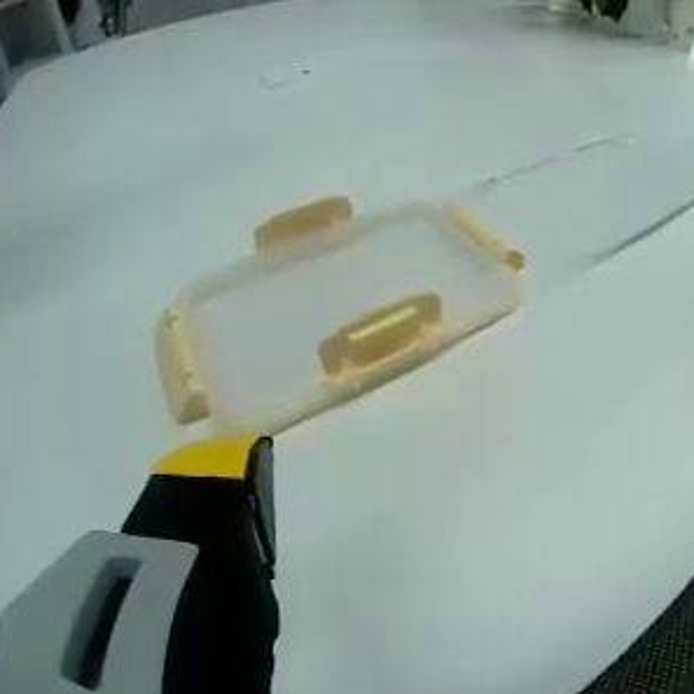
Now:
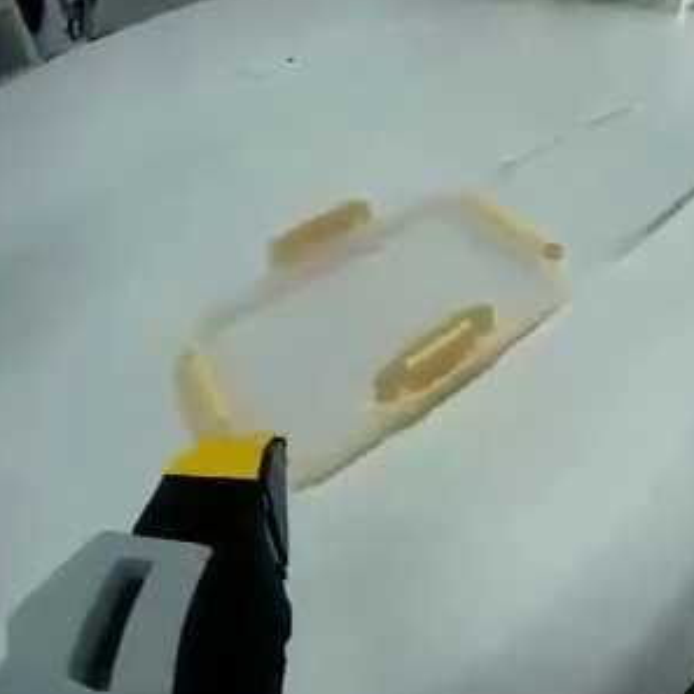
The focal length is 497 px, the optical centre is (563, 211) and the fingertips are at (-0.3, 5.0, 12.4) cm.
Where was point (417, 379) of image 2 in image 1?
[360, 354]
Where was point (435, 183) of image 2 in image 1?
[420, 191]
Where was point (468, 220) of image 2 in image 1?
[441, 226]
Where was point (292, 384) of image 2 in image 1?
[257, 353]
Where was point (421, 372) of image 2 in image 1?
[364, 347]
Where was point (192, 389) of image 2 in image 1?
[169, 348]
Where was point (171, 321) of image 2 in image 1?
[157, 290]
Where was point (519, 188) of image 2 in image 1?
[496, 202]
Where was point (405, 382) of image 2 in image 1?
[348, 355]
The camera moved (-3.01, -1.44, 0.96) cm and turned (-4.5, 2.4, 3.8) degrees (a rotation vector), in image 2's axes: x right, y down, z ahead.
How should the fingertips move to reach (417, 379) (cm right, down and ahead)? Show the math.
In image 1: (360, 354)
Lens distortion: too large to triangulate
Depth ≈ 18.0 cm
Right of the camera ≈ -5.7 cm
Down from the camera ≈ 6.6 cm
From the fingertips = (right, down, depth) − fingertips = (-5.7, 6.6, 18.0) − (-0.3, 5.0, 12.4) = (-5.4, 1.6, 5.6) cm
Between the fingers? no
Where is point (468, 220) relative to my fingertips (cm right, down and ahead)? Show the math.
In image 1: (441, 226)
Lens distortion: small
Corrected for the turn = (441, 226) rotated by (4.5, -2.4, -3.8) degrees = (419, 196)
Disparity in x = 419 − 468 = -49 px
Pixels from centre = 419 − 563 = -144 px
Depth = (focal length × move right − pixels from centre × move ahead) ÷ disparity = (497 × (-3.01) − (-144) × 0.96) ÷ (-49) = (-1495.97 − (-138.24)) ÷ (-49) = -1357.73 ÷ (-49) = 27.7 cm
Right of the camera = (x − centre x) × depth ÷ focal length = (468 − 563) × 27.7 ÷ 497 = -5.3 cm
Down from the camera = (y − centre y) × depth ÷ focal length = (220 − 211) × 27.7 ÷ 497 = 0.5 cm
From the fingertips = (right, down, depth) − fingertips = (-5.3, 0.5, 27.7) − (-0.3, 5.0, 12.4) = (-5.0, -4.5, 15.3) cm
Between the fingers? no
